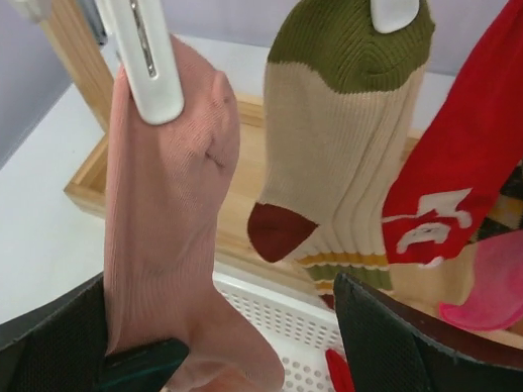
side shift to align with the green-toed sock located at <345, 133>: right 2 inches
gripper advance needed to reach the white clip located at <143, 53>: 1 inch
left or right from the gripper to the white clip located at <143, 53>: left
